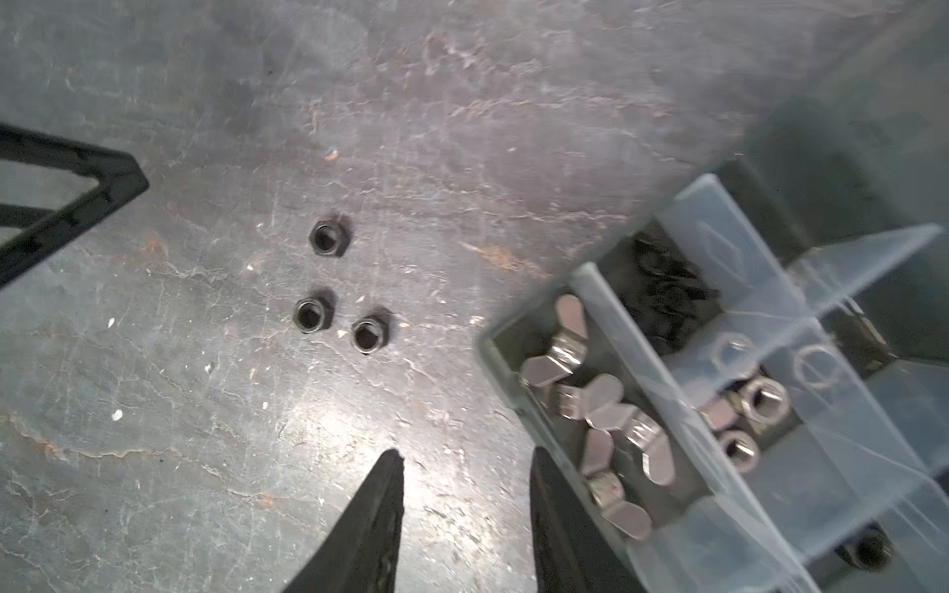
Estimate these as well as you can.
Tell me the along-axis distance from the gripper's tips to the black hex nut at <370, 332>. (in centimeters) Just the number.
11.7

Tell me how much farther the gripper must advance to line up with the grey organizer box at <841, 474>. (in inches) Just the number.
1.6

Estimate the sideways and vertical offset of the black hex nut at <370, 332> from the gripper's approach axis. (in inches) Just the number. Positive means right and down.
[-2.5, 1.3]

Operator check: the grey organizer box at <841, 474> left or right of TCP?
right

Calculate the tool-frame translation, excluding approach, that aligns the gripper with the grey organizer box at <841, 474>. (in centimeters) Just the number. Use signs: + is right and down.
[17.5, 5.6]

